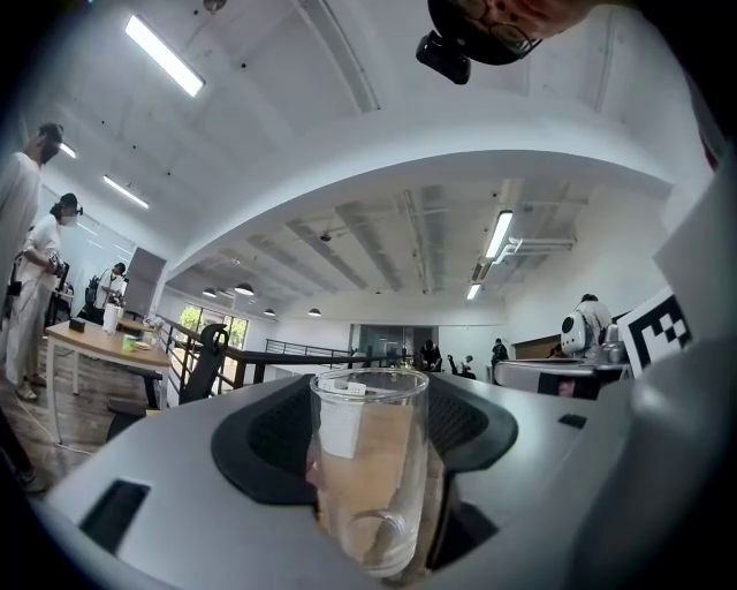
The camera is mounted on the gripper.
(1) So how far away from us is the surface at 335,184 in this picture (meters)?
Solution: 1.1
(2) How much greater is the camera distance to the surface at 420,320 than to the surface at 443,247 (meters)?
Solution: 2.6
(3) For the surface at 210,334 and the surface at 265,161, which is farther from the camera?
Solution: surface at 265,161
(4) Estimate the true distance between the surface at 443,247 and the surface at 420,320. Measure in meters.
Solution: 3.4
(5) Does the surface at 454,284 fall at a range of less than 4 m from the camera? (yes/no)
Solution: No
